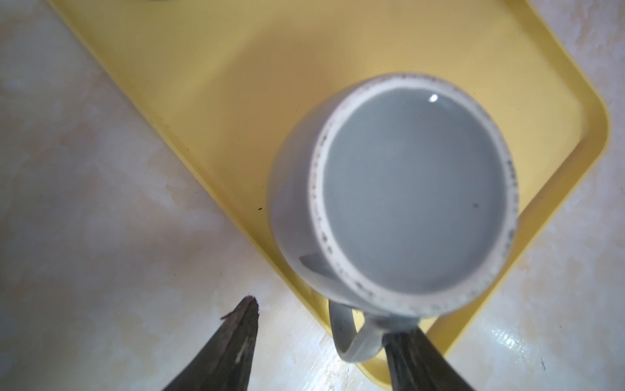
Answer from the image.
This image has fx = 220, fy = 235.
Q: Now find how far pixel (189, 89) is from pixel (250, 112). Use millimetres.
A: Estimated: 41 millimetres.
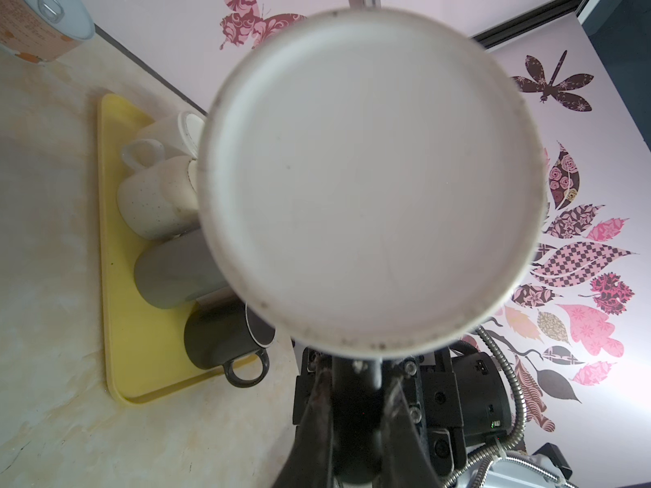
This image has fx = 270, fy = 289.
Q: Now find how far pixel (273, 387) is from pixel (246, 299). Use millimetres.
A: Estimated: 554 millimetres.
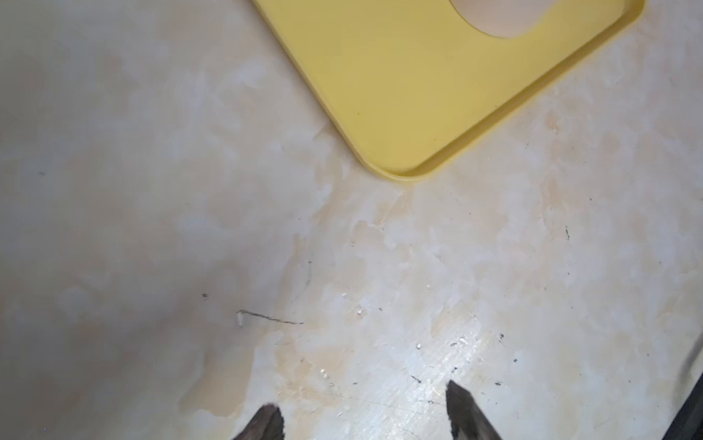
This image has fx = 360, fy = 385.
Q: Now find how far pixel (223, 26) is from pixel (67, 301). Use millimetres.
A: Estimated: 162 millimetres.
